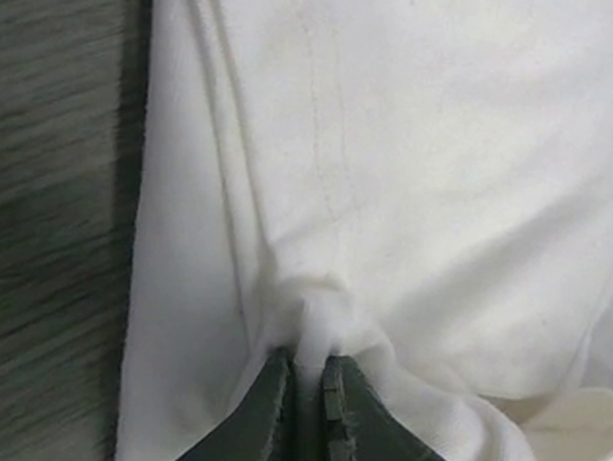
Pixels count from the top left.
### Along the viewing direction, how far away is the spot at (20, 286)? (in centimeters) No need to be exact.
12 centimeters

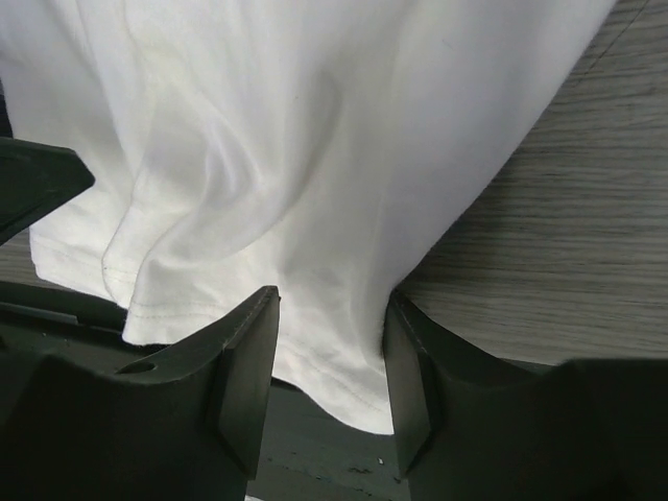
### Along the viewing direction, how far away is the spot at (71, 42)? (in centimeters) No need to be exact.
15 centimeters

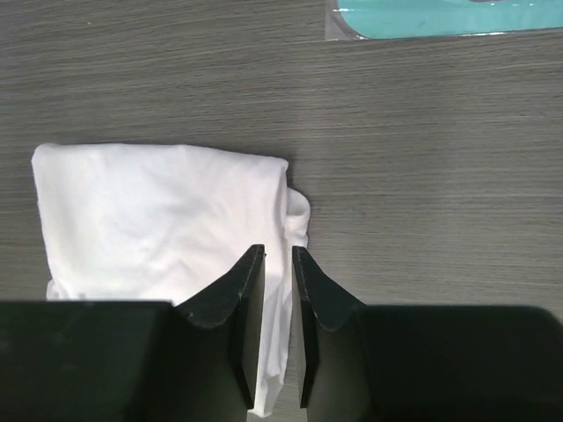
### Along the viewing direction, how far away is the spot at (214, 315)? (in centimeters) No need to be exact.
7 centimeters

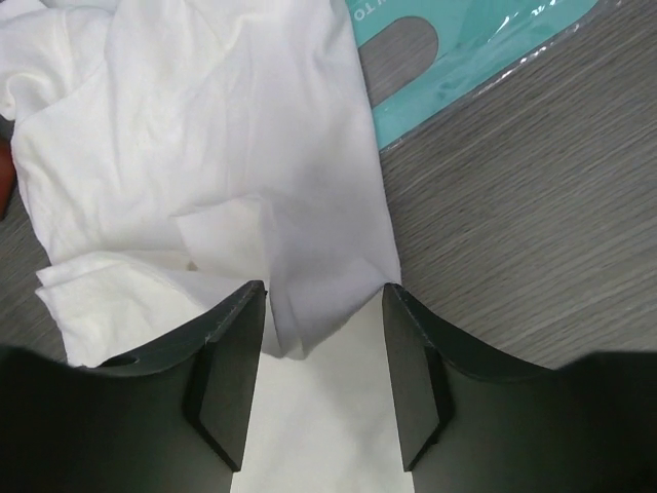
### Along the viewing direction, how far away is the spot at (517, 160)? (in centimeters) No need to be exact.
19 centimeters

